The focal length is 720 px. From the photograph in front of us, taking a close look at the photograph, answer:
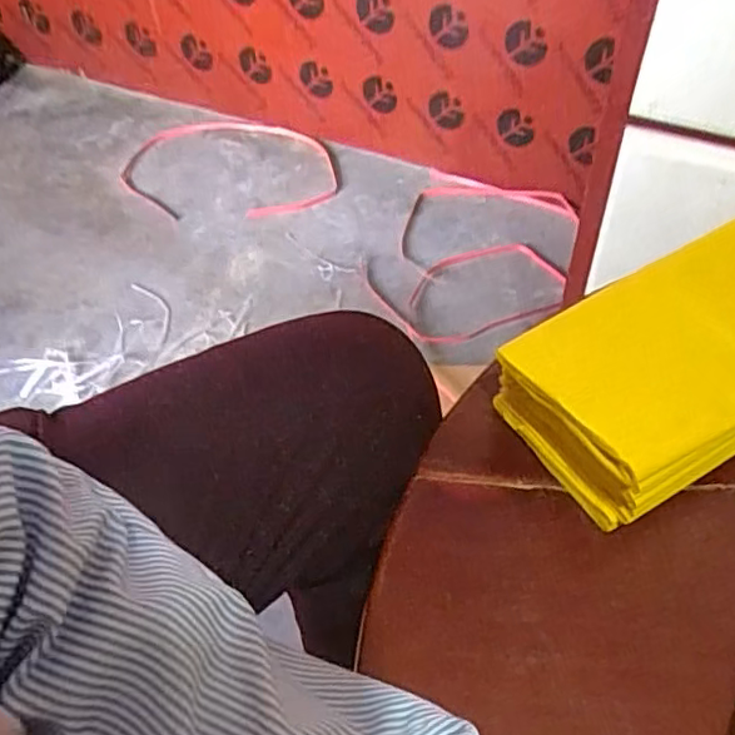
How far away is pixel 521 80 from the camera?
1.279 metres

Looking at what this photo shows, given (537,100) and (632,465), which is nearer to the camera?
(632,465)

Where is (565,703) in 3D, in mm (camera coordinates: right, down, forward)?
(105, 178, 356)

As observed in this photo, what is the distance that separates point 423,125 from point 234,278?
1.539ft

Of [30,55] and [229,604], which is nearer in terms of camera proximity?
[229,604]

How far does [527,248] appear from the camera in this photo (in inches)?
53.80

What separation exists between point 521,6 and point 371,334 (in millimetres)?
927

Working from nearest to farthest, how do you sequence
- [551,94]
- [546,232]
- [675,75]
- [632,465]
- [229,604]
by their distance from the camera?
[229,604] < [632,465] < [675,75] < [551,94] < [546,232]

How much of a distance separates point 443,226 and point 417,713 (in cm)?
120.6

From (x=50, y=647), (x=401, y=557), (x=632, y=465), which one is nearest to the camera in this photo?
(x=50, y=647)

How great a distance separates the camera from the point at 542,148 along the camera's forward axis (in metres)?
1.362

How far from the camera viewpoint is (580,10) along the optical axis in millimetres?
1178

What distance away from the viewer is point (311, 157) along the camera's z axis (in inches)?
60.80

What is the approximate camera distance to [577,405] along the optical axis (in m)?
0.397

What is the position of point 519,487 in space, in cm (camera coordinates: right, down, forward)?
(9.6, 7.7, 44.3)

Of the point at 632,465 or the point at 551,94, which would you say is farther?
the point at 551,94

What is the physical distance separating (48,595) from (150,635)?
0.038m

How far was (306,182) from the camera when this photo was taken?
150.8 centimetres

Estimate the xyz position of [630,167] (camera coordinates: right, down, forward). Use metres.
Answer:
(0.260, -0.194, 0.724)

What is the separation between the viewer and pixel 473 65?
1317 millimetres

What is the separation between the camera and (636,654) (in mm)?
368

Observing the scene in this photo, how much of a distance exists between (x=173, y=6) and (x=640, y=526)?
4.879 ft

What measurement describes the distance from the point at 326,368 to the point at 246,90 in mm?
1319
